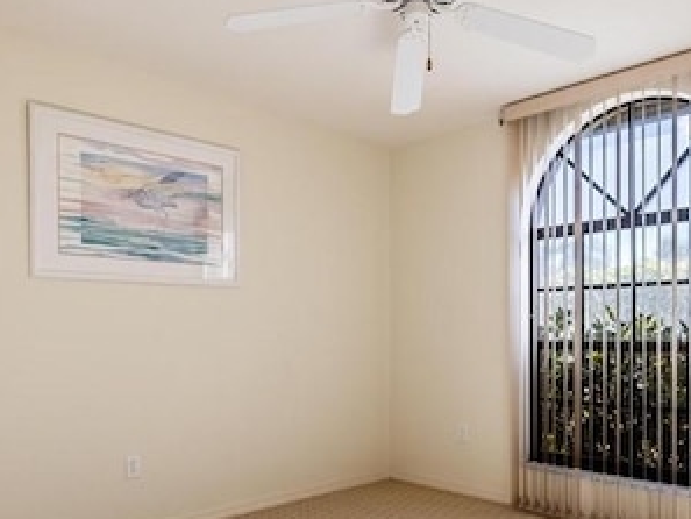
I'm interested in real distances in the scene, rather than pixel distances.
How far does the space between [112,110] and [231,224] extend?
0.85 meters

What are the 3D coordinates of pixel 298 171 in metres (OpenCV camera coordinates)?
(-0.27, -0.54, 4.44)

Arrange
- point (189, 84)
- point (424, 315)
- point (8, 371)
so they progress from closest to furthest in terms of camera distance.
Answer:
1. point (8, 371)
2. point (189, 84)
3. point (424, 315)

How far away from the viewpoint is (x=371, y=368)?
4.73 metres

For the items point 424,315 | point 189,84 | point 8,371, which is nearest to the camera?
point 8,371

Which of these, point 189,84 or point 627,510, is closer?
point 627,510

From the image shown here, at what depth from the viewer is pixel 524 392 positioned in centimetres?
392

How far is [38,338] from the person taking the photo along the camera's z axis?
10.8ft

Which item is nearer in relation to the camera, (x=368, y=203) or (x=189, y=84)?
(x=189, y=84)

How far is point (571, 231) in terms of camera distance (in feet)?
12.4

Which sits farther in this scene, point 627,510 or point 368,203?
point 368,203

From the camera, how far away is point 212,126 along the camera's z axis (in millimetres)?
4018

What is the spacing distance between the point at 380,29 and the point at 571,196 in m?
1.47

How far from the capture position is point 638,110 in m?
3.51

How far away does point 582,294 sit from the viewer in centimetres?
369

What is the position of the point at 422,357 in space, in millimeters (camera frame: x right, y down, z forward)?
(550, 693, 4619)

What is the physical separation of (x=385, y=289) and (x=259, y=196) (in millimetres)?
1201

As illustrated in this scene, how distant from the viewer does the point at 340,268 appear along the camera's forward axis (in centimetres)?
462

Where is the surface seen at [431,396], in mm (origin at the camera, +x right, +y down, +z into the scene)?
(604, 953, 4516)

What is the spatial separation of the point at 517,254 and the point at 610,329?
74cm

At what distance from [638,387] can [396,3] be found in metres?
2.24

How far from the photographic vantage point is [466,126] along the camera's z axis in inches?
176

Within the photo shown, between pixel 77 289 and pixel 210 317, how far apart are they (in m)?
0.75
